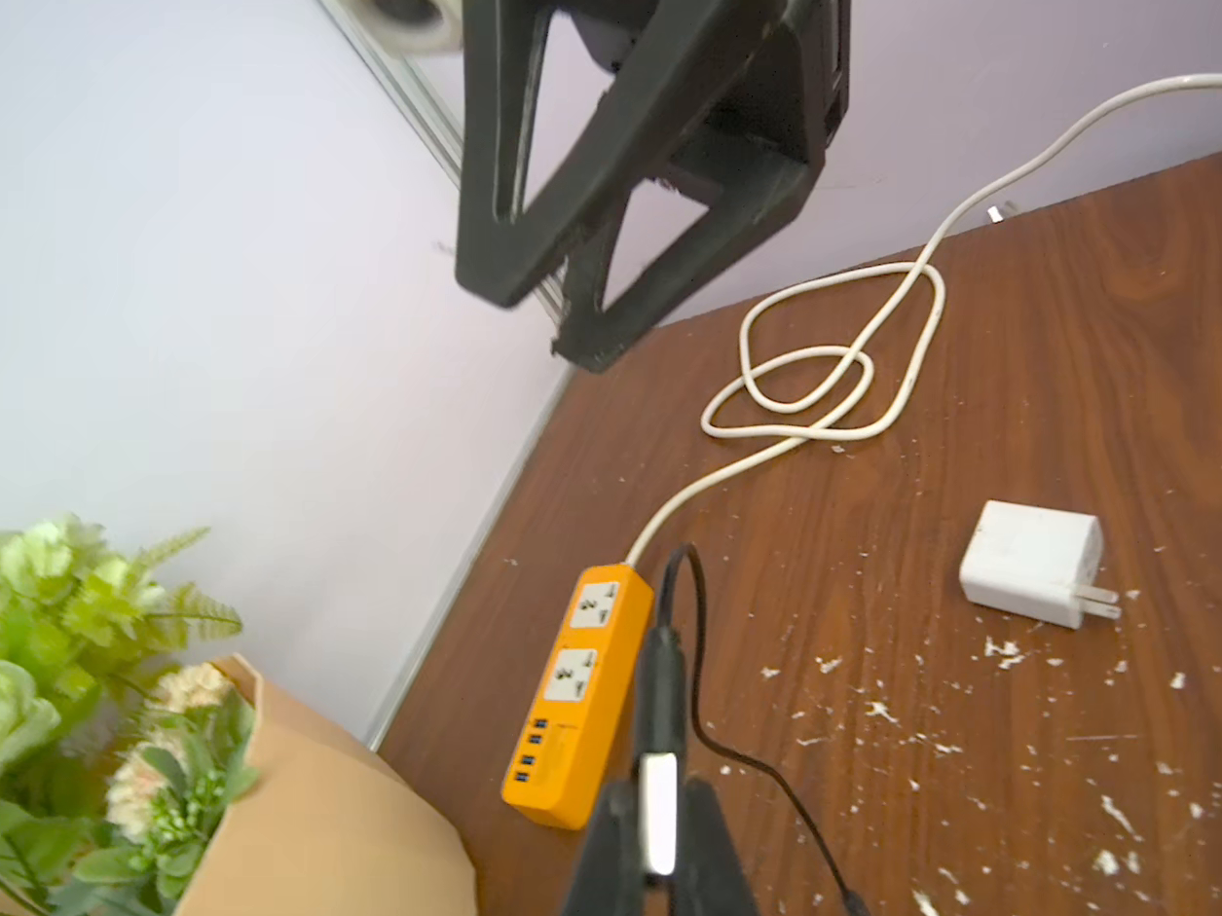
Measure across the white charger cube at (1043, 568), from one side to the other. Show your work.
Physical span: about 5.2 cm
Edges: (1036, 617), (1052, 509)
Apparent span = sqrt((1052 - 1036)^2 + (617 - 509)^2) = 109 px
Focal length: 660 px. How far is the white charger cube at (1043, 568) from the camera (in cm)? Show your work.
Distance = focal length * physical span / apparent span = 660 * 5.2 / 109 = 31.5 cm
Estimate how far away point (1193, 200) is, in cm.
45.3
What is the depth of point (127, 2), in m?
0.486
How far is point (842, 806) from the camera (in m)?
0.320
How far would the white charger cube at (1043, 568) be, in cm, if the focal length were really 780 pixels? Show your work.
Distance = focal length * physical span / apparent span = 780 * 5.2 / 109 = 37.2 cm
